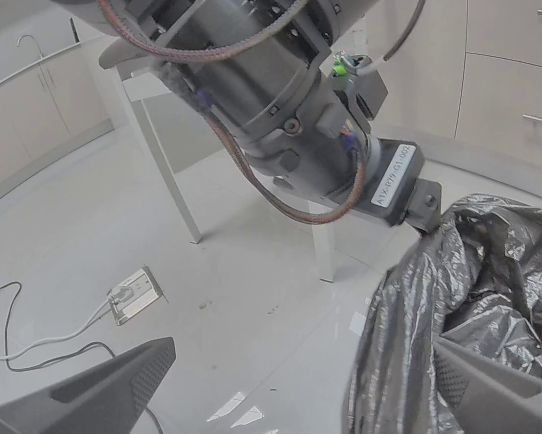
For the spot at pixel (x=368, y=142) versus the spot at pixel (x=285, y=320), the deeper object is the spot at pixel (x=285, y=320).
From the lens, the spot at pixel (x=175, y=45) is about 0.082 m away.
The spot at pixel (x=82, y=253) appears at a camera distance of 0.671 m.
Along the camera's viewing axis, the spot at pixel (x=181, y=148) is 0.911 m out.
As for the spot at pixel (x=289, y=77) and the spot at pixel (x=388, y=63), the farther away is the spot at pixel (x=388, y=63).
